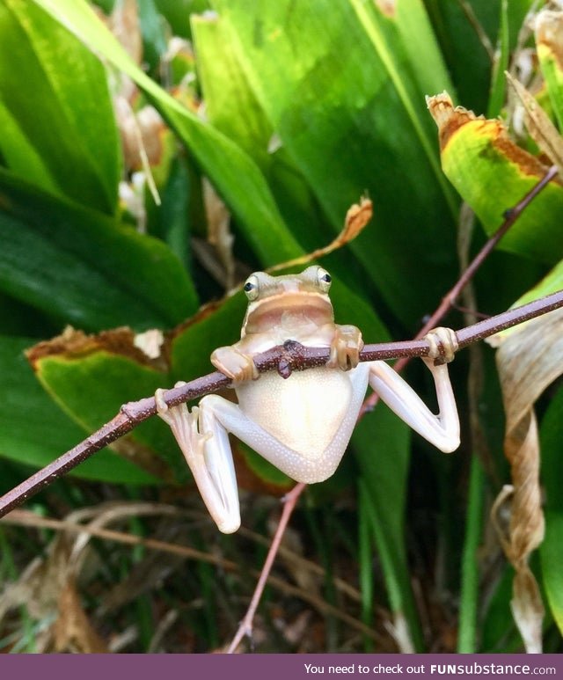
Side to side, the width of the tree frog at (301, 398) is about 6 cm.
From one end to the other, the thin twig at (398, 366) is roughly 14 cm.
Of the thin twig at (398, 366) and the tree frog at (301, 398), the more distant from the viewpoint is the thin twig.
